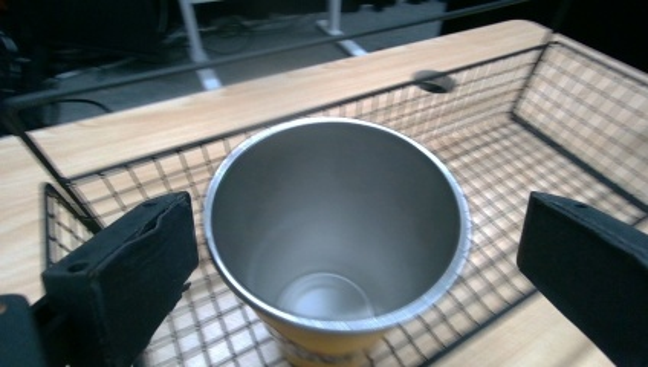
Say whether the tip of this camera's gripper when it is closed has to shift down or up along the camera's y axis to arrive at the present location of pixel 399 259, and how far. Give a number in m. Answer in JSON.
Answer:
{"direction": "down", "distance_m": 0.029}

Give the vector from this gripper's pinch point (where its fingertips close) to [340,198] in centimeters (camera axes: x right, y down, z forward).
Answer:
(-0.2, 0.1, 4.8)

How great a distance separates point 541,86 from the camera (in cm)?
38.0

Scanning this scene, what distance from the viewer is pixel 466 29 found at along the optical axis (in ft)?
4.310

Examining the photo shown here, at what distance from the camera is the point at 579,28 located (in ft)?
3.574

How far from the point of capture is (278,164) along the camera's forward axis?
14.0cm

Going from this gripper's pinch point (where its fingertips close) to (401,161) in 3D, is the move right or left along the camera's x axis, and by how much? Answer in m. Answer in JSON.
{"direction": "right", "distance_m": 0.021}

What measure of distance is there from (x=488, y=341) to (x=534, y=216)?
0.145m

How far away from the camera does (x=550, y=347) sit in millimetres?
189

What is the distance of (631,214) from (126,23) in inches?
64.95

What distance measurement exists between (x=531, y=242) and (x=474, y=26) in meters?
1.491

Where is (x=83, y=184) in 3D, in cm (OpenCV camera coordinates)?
(-18.5, 0.1, 25.4)

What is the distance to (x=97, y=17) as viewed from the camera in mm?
1365

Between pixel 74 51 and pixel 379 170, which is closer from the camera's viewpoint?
pixel 379 170

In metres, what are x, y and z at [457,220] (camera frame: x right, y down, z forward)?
(0.044, 0.012, 0.108)

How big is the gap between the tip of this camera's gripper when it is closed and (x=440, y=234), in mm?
35

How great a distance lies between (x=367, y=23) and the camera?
6.420 feet

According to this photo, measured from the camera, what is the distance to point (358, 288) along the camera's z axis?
0.190 metres

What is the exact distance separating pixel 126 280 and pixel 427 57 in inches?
16.71

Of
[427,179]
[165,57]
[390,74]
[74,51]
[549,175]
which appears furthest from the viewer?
[74,51]

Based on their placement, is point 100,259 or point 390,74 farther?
point 390,74

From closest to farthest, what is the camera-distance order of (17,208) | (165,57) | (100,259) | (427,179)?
1. (100,259)
2. (427,179)
3. (17,208)
4. (165,57)

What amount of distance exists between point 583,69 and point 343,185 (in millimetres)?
431

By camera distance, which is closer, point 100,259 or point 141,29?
point 100,259

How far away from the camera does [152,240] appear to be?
0.221 ft

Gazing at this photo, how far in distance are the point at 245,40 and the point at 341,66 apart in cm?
156.7

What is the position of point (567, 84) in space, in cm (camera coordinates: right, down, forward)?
(28.9, -11.5, 38.6)
